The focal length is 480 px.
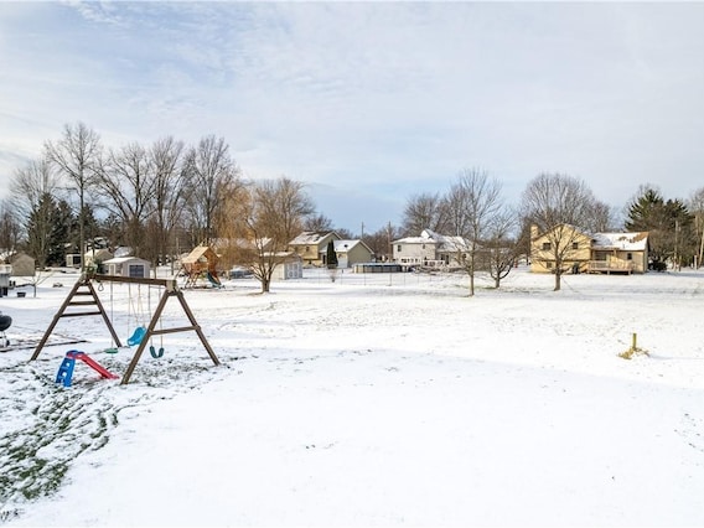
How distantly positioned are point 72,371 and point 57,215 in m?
61.8

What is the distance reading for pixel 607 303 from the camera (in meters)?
25.0

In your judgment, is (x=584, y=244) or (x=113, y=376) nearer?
(x=113, y=376)

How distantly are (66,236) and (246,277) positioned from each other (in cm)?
2871

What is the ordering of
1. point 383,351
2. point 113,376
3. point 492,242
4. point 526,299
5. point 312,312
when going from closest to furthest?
point 113,376 → point 383,351 → point 312,312 → point 526,299 → point 492,242

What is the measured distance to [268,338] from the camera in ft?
44.4

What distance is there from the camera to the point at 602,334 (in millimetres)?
15363

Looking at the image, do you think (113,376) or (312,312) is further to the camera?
(312,312)

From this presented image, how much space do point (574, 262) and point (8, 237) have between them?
73595 millimetres

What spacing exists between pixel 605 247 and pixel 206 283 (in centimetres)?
4219

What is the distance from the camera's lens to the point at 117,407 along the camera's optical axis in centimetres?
726

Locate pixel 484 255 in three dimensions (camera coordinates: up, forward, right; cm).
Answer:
(56, 3386, 916)

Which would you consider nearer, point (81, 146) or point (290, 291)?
point (290, 291)

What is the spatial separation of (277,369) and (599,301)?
21.5m

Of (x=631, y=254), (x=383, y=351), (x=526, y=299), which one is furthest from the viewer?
(x=631, y=254)

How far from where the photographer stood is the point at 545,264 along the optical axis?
2035 inches

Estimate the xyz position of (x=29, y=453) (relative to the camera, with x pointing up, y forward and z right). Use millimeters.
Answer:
(-2236, 5568, -3821)

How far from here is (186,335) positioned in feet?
44.8

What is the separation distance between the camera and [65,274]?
2010 inches

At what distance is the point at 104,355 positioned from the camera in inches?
431

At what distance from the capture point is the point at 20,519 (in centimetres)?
414

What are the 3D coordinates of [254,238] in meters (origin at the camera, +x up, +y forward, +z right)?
(1.63, 30.77, -6.28)

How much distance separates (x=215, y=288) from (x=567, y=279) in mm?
31144
